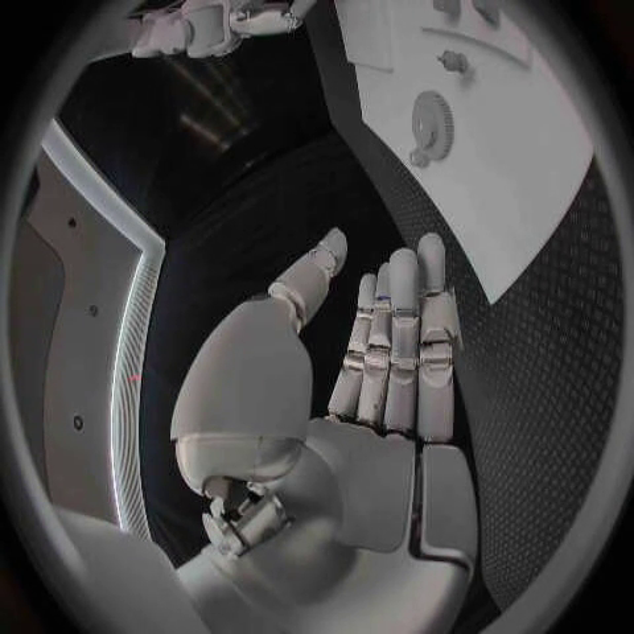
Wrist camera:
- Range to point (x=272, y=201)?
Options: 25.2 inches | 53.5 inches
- 53.5 inches
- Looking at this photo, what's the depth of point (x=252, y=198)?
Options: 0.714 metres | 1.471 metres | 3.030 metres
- 1.471 metres
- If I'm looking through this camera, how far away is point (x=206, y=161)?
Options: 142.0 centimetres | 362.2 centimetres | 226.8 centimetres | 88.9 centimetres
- 142.0 centimetres
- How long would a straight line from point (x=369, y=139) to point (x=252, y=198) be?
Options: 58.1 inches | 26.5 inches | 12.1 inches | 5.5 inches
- 58.1 inches
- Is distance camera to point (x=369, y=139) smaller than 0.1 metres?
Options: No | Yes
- No
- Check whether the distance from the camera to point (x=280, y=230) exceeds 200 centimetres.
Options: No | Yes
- No
